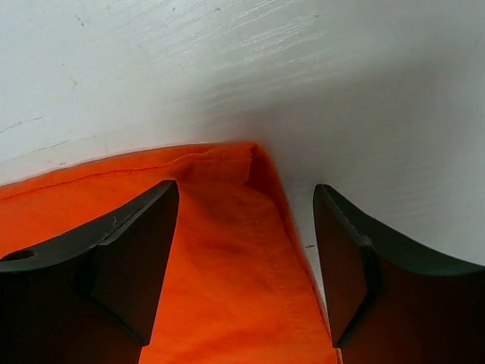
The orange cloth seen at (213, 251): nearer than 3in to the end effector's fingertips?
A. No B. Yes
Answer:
B.
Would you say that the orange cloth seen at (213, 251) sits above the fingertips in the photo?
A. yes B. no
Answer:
B.
